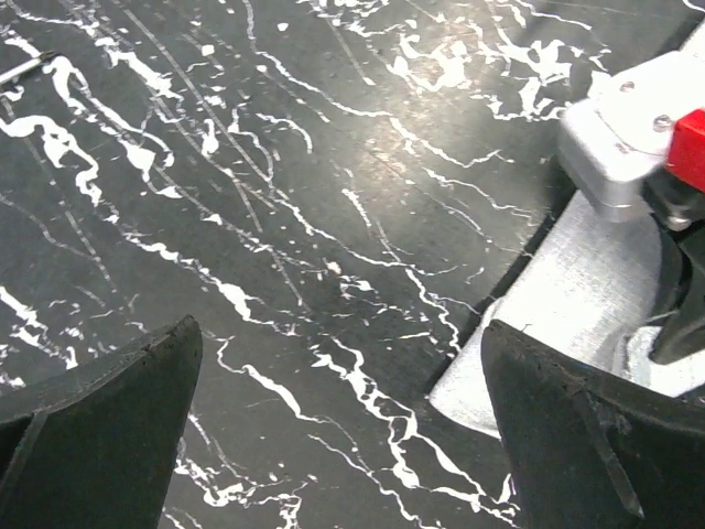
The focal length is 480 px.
**Question:** please estimate depth for point (x=218, y=375)
**Answer:** ~32.1 cm

**Question:** How far back from the lens is point (x=110, y=287)?
**Answer:** ~32.2 cm

**Question:** What's the distance from my viewpoint to point (x=552, y=440)?
**Answer:** ~9.7 cm

**Question:** Is point (x=185, y=504) farther from the camera than point (x=393, y=205)? Reply YES or NO.
**Answer:** YES

**Question:** Point (x=188, y=471) is how far from the camera?
**Answer:** ~33.6 cm

